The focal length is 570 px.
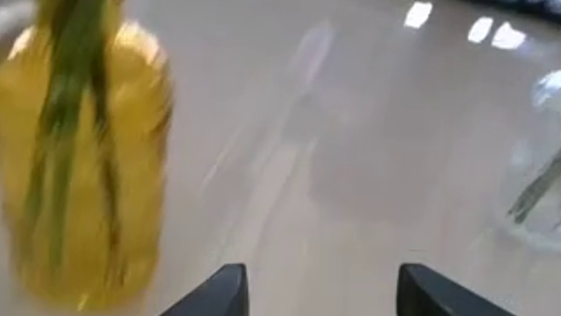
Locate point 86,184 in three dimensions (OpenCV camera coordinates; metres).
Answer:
(-0.069, 0.009, 0.199)

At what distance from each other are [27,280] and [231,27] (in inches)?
12.61

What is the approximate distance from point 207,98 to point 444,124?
0.174 m

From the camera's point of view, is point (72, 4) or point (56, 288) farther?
point (56, 288)

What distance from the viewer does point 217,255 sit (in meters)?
0.267

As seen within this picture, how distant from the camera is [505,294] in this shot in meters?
0.282

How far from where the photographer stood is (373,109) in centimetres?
41.8

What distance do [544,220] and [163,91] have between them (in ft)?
0.734

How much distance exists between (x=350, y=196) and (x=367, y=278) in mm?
64

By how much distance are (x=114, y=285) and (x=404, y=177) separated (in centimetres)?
19.6

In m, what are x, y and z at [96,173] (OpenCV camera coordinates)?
(-0.065, 0.006, 0.198)

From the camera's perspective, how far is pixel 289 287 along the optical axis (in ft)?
0.852

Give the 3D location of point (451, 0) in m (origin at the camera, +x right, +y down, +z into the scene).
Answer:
(0.198, -0.181, 0.670)

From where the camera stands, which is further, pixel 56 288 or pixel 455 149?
pixel 455 149

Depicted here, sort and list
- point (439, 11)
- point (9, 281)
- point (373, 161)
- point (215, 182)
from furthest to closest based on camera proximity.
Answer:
1. point (439, 11)
2. point (373, 161)
3. point (215, 182)
4. point (9, 281)

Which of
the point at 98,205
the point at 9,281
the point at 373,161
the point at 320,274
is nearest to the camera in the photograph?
the point at 98,205

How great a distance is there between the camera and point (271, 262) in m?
0.271

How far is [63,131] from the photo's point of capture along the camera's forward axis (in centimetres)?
18.8

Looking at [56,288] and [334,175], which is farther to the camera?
[334,175]

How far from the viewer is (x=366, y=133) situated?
387 millimetres

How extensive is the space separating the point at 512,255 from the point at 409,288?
9.37 inches

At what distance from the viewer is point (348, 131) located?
1.265 ft

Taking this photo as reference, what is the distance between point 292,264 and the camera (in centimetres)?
27.2
